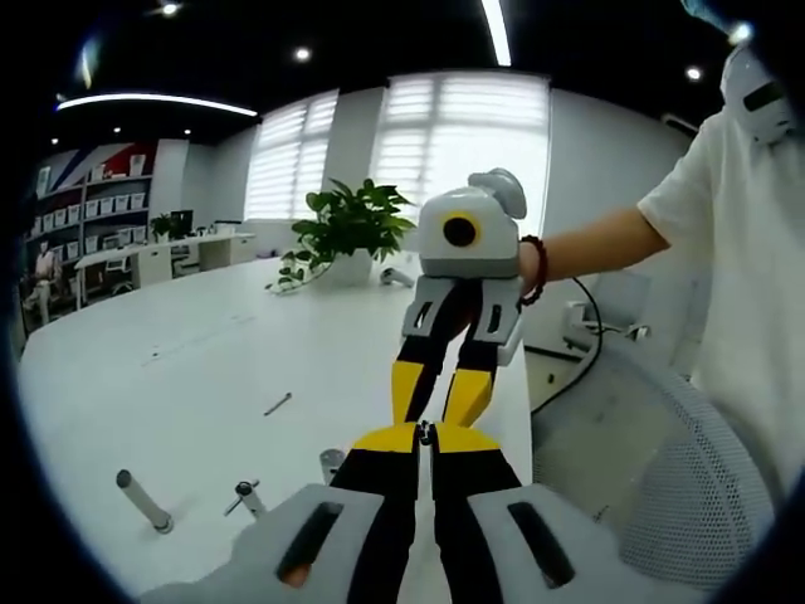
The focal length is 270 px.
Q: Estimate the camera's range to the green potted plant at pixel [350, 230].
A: approx. 77.6 centimeters
